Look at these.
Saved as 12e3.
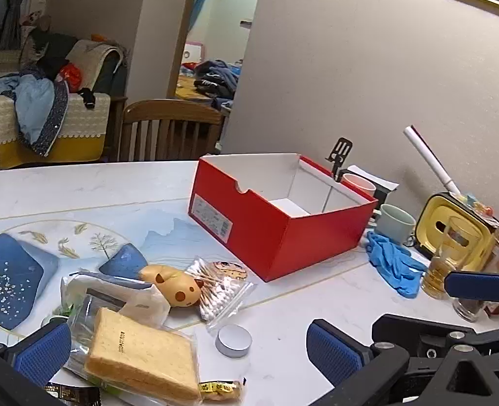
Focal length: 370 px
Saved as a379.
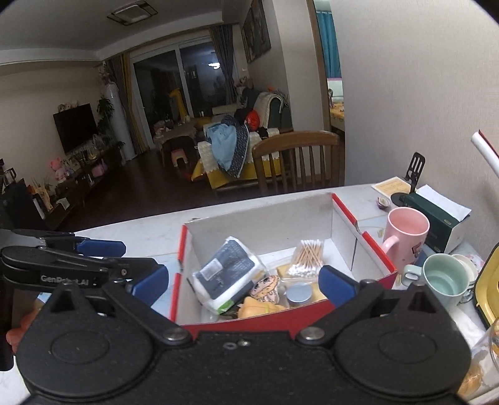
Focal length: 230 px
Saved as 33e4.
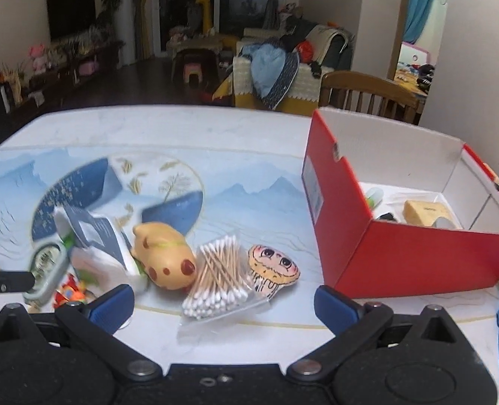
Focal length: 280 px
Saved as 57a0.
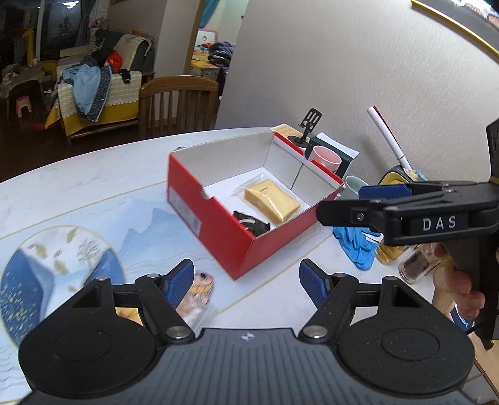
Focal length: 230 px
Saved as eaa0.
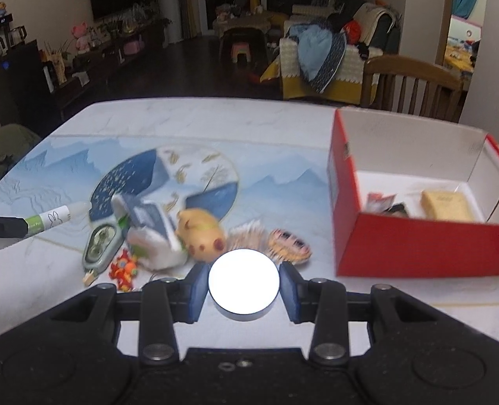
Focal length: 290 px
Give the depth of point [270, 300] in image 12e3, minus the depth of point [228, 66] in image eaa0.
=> -2.561 m
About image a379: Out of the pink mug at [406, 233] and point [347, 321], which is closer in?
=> point [347, 321]
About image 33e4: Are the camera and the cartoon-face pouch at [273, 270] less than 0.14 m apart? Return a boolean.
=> false
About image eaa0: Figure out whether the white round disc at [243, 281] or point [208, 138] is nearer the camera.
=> the white round disc at [243, 281]
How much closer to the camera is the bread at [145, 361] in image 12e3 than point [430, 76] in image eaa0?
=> 0.634 m
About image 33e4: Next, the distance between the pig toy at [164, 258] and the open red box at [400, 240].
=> around 0.194 m
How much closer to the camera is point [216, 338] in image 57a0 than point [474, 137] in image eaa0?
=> 0.312 m
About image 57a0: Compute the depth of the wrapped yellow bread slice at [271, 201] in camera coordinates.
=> around 0.469 m
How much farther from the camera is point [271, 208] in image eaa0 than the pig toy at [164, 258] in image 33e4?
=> 0.183 m
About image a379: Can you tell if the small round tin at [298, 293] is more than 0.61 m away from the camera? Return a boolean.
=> false
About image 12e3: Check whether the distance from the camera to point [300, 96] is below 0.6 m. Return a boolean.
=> false
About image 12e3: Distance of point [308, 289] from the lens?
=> around 0.547 m
